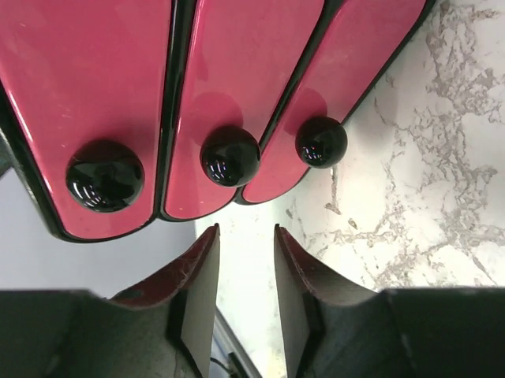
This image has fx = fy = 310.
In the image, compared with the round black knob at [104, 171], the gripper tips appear lower.
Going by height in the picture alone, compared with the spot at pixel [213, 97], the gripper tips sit lower.
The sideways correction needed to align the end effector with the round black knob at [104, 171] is 0.056 metres left.
